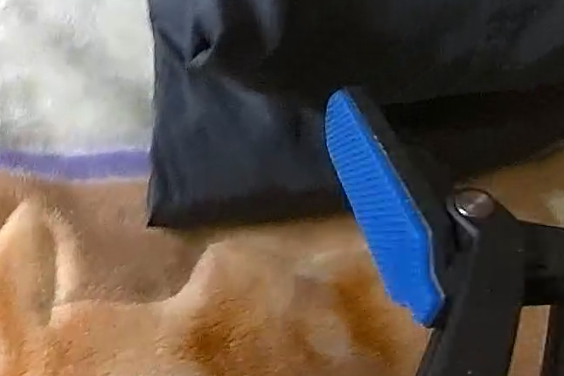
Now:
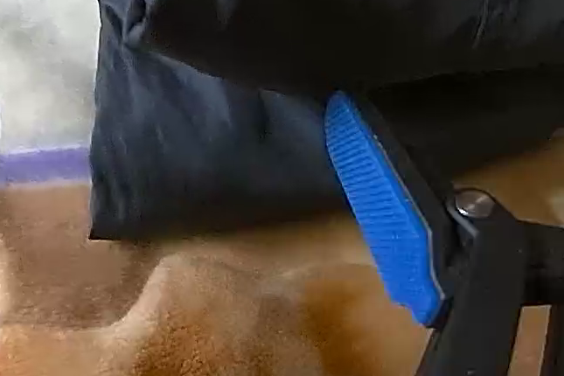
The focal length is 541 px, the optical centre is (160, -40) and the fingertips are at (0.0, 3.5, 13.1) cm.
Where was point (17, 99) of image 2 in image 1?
[75, 107]
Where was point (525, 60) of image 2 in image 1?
[521, 84]
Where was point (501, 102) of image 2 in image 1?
[505, 113]
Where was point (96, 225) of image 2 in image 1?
[154, 213]
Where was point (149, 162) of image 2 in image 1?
[200, 162]
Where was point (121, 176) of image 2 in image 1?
[177, 172]
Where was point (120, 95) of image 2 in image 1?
[175, 105]
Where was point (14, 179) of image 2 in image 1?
[75, 176]
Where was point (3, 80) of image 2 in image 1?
[60, 91]
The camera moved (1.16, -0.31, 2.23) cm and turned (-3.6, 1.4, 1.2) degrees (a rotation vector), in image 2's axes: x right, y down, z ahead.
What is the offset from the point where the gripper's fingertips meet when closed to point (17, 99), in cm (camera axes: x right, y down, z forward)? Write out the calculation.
In image 1: (75, 107)
Lens distortion: too large to triangulate
Estimated depth ≈ 15.9 cm
Right of the camera ≈ -4.4 cm
Down from the camera ≈ 4.3 cm
From the fingertips = (right, down, depth) - fingertips = (-4.4, 4.3, 15.9) - (0.0, 3.5, 13.1) = (-4.4, 0.8, 2.8) cm
Between the fingers? no
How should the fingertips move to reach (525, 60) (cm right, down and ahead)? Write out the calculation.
In image 1: (521, 84)
Lens distortion: too large to triangulate
Estimated depth ≈ 11.5 cm
Right of the camera ≈ 9.4 cm
Down from the camera ≈ 2.6 cm
From the fingertips = (right, down, depth) - fingertips = (9.4, 2.6, 11.5) - (0.0, 3.5, 13.1) = (9.4, -0.9, -1.6) cm
Between the fingers? no
